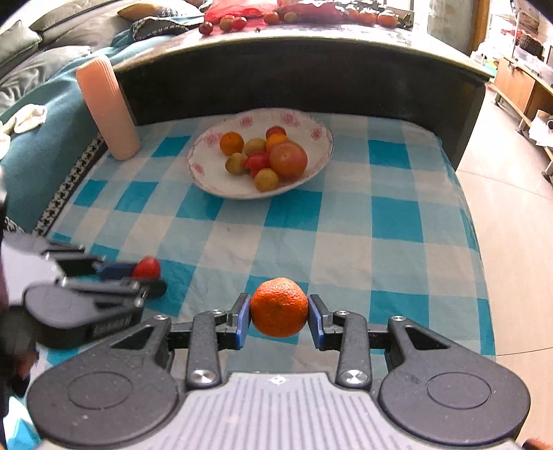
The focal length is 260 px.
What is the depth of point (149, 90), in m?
0.37
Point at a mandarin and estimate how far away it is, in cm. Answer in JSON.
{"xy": [279, 306], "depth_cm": 12.3}
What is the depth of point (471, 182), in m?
0.68
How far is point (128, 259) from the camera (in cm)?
25.9
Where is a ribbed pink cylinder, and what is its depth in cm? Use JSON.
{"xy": [107, 111], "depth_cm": 29.3}
